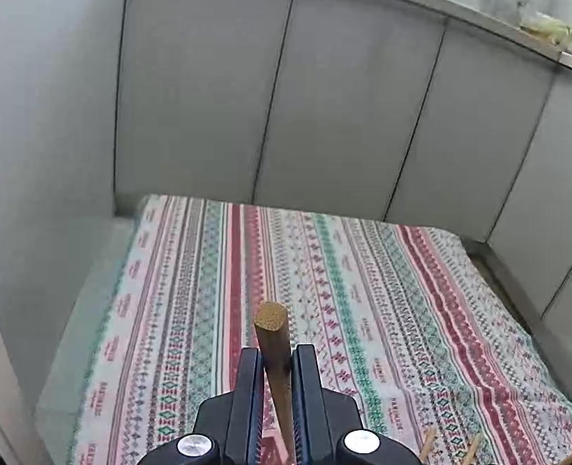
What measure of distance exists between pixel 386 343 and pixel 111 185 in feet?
2.91

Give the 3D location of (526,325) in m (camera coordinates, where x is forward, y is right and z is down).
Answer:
(1.118, 0.721, 0.269)

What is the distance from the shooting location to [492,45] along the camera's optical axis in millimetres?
1008

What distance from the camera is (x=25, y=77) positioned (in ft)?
1.65

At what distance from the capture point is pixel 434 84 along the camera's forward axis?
1.06m

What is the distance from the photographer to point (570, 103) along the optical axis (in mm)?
988

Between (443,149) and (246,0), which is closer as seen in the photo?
(246,0)

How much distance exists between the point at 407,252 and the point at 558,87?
0.82 meters

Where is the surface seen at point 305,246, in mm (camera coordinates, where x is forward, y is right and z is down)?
(689, 31, 22)

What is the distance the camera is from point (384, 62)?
102.5 cm

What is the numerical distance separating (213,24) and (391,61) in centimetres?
45.6

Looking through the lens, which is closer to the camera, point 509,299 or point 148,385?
point 148,385

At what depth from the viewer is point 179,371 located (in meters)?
0.43

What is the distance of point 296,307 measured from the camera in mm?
562

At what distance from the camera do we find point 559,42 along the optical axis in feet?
3.76

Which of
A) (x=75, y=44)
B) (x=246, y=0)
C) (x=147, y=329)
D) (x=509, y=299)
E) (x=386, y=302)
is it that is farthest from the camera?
(x=509, y=299)

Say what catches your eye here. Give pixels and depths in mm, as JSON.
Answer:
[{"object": "table", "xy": [362, 283], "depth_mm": 636}, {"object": "wooden chopstick", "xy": [273, 332], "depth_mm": 107}]

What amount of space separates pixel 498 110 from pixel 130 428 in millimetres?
1207
